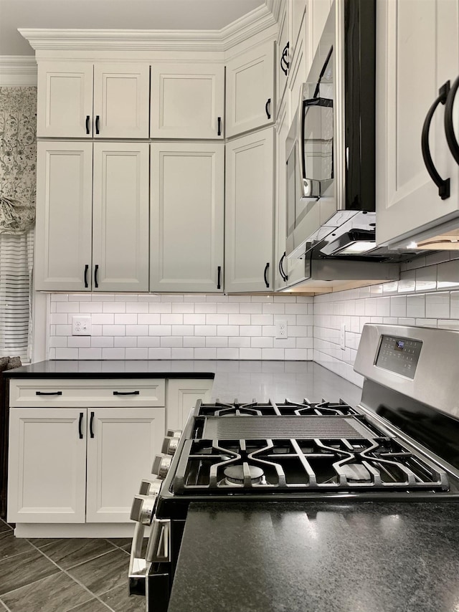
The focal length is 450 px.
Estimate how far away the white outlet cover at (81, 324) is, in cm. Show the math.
Edges: (81, 315), (81, 336)
Actual span ≈ 14.0 cm
Span in pixels = 336 - 315 = 21 px
Distance from the camera = focal length * actual span / span in pixels = 450 * 14.0 / 21 = 300.0 cm
